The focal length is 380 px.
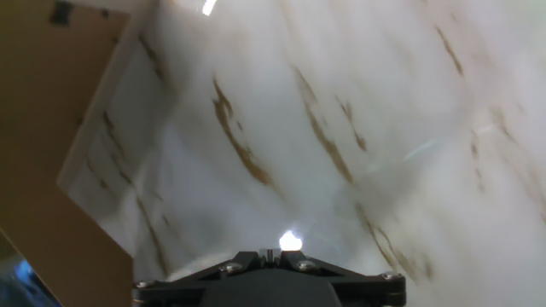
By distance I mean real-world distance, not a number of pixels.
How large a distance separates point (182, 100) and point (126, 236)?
16.3 cm

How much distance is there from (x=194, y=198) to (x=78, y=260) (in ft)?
0.38

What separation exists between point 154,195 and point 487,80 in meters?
0.31

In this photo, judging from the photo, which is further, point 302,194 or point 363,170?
point 302,194

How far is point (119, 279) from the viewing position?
39.7 centimetres

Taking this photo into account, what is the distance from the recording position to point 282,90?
12.61 inches

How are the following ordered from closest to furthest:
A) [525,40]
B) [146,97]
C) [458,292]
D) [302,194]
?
[525,40] → [458,292] → [302,194] → [146,97]

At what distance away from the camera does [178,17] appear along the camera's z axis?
359 millimetres

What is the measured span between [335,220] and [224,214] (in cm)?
10.6

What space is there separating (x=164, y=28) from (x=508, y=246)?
33.5 centimetres

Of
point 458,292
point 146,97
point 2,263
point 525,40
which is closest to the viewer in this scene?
point 525,40

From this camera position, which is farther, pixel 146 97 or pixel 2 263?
pixel 2 263

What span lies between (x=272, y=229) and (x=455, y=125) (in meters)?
0.17

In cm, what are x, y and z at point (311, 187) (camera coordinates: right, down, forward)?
(3.0, 3.1, 31.7)

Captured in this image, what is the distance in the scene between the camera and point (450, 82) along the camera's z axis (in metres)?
0.27

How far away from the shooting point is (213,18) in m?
0.34

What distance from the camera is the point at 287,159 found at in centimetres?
32.4

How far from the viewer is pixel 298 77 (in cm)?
31.4

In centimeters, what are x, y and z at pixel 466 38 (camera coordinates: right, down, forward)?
(12.8, -7.5, 26.0)

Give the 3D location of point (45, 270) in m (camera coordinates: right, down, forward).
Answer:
(-0.195, 0.102, 0.327)

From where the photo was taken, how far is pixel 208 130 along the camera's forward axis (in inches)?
14.00

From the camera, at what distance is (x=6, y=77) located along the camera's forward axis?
0.903ft

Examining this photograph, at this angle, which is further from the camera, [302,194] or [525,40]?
[302,194]
